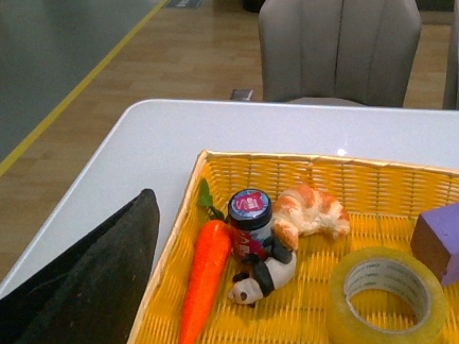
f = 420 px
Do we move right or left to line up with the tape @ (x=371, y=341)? Right
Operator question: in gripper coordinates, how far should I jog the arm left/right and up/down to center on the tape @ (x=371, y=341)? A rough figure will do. 3 in right / 11 in down
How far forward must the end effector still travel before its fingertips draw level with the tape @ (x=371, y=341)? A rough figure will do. 5 in
